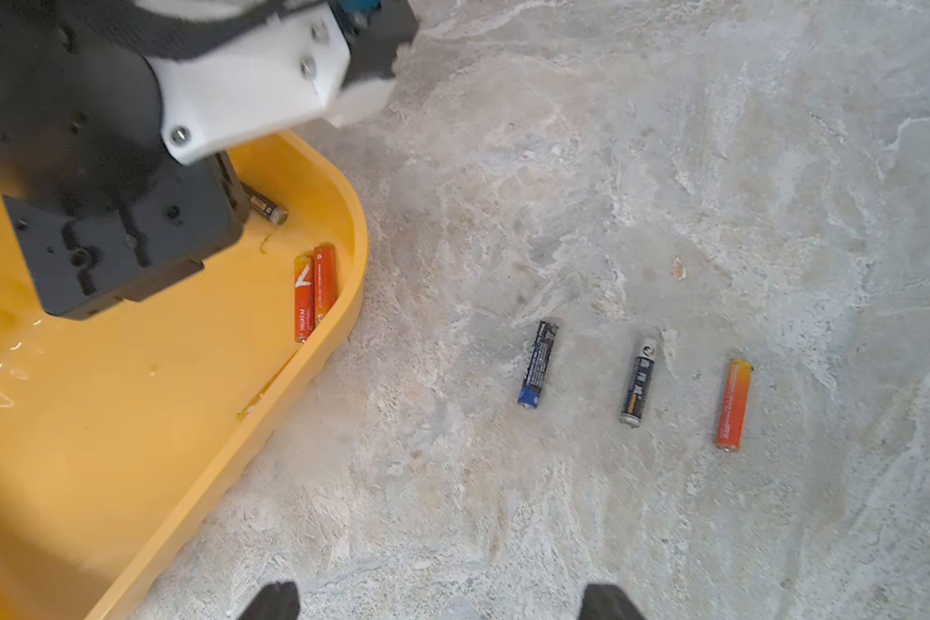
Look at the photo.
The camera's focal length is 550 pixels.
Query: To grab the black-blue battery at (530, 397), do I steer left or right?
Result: Looks like right.
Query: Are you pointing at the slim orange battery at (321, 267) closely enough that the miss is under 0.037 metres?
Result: no
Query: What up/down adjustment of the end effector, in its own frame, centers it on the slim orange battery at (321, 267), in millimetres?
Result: Shift 37 millimetres down.
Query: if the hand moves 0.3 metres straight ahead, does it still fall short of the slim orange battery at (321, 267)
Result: no
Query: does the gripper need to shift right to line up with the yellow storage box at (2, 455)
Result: no
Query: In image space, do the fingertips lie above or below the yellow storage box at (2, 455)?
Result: In the image, the fingertips are below the yellow storage box at (2, 455).
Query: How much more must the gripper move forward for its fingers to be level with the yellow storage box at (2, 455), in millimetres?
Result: 156 millimetres ahead.
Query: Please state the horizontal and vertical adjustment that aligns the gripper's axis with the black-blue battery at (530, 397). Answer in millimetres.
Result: It's 45 millimetres right and 84 millimetres down in the gripper's frame.
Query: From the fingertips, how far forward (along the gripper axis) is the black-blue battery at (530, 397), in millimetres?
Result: The black-blue battery at (530, 397): 167 millimetres.
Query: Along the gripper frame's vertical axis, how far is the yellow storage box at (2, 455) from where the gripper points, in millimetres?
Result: You'd move 111 millimetres down.
